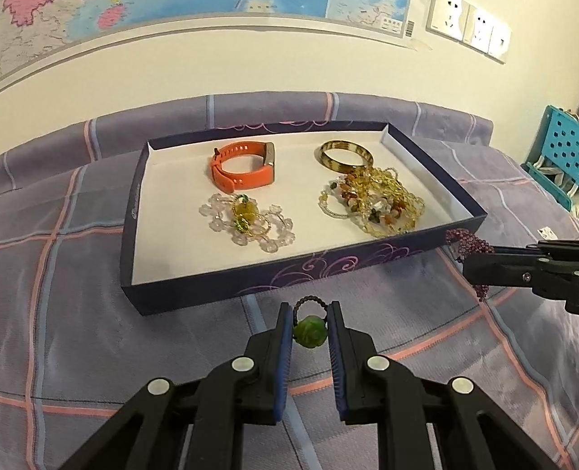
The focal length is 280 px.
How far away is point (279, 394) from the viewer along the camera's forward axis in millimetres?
72

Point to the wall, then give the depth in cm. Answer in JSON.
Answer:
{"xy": [192, 55], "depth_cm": 28.1}

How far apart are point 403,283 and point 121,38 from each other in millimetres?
405

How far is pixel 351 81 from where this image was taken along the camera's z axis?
36.6 cm

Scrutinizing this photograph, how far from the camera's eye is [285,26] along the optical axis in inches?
11.24

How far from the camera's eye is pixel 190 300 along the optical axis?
6.28 inches

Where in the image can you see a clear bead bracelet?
(245,223)

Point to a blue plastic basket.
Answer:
(566, 153)

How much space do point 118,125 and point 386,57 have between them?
395mm

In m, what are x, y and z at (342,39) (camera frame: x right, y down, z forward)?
(0.069, -0.277, 0.315)

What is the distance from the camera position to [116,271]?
17.6 centimetres

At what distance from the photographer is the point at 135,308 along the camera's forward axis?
15.8 cm

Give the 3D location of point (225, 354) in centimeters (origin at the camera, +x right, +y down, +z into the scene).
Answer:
(-3.7, 6.8, 14.6)

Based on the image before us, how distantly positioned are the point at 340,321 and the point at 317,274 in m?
0.081

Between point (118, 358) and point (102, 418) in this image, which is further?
point (118, 358)

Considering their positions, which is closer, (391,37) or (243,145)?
(243,145)

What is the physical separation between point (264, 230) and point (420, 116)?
14.78 inches

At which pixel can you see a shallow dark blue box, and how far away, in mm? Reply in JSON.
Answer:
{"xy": [261, 276], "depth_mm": 164}

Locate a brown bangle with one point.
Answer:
(346,155)

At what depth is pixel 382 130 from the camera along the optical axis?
0.335 metres

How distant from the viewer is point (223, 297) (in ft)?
0.554

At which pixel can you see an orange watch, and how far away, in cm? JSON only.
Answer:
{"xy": [242, 165], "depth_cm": 27.2}

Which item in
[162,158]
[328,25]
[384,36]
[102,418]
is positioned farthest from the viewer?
[384,36]
